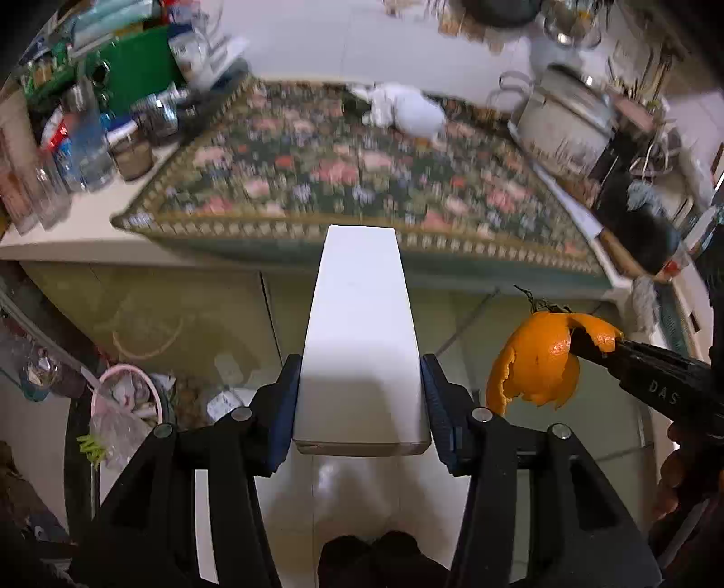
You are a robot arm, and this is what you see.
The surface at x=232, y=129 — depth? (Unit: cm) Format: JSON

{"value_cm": 39.4}

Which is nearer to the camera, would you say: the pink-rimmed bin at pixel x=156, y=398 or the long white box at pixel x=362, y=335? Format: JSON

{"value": "long white box"}

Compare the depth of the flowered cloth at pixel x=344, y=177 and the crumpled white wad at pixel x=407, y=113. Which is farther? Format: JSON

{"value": "crumpled white wad"}

